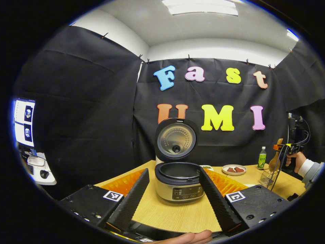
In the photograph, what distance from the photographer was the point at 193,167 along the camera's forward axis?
1.510 ft

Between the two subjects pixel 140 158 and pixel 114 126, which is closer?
pixel 114 126

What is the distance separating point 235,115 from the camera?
36.08 inches

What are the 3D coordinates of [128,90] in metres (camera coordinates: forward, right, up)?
(1.097, -0.377, 0.392)

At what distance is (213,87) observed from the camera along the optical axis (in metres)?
1.01

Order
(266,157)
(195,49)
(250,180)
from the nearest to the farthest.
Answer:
(250,180) < (266,157) < (195,49)

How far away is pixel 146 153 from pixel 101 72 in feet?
3.38

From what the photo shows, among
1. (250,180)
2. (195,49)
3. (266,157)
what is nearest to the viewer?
(250,180)

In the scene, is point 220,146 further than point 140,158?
No

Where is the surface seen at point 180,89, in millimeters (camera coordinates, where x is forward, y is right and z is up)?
(1120, 189, 407)

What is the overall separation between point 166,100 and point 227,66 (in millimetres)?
896

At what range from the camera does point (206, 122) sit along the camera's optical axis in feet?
3.32

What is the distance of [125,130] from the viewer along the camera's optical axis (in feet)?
3.52

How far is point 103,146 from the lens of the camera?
849mm

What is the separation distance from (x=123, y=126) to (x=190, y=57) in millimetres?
1212

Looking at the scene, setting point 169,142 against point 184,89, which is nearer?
point 169,142

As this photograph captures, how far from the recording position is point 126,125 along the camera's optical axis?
1.08 metres

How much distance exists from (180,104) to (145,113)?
0.38m

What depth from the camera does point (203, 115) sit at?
3.383 feet

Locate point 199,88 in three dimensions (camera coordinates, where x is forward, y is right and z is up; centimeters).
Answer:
(106.3, 38.4, 41.2)

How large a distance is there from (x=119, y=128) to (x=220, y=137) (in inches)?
39.42

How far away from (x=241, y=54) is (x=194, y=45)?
891 millimetres

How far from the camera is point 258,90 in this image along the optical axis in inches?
32.06
